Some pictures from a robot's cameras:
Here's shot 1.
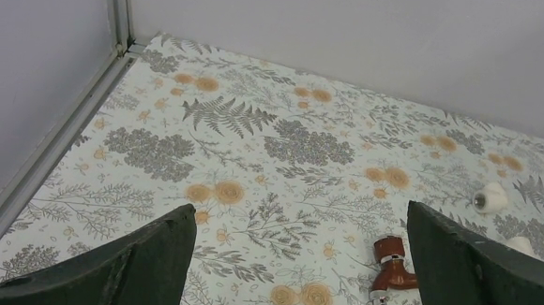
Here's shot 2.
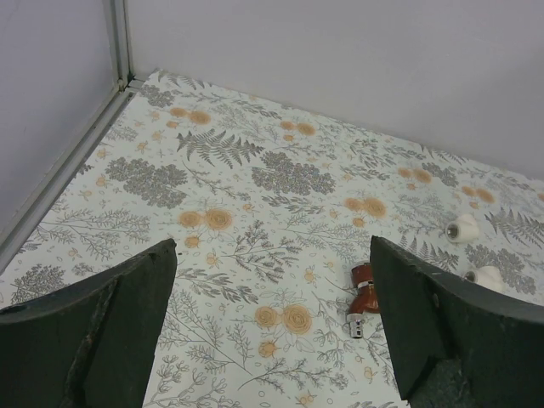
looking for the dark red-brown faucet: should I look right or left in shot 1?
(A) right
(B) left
(A)
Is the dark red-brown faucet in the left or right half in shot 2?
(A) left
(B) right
(B)
